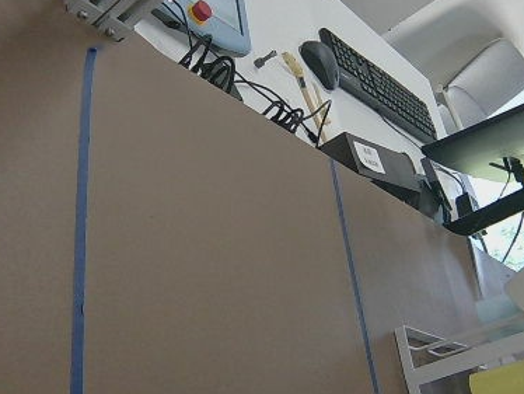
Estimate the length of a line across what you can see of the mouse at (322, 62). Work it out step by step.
Real span: about 10.4 cm
Opposite edges: (306, 41), (338, 83)
Span in pixels = sqrt((338 - 306)^2 + (83 - 41)^2) = 53 px
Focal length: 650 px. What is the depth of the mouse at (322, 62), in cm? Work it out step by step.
Distance = focal length * real span / span in pixels = 650 * 10.4 / 53 = 127.5 cm
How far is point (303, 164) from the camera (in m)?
0.840
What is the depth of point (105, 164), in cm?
56.6
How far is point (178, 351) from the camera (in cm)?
53.6
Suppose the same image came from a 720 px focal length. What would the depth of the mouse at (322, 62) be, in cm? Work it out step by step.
Distance = focal length * real span / span in pixels = 720 * 10.4 / 53 = 141.3 cm
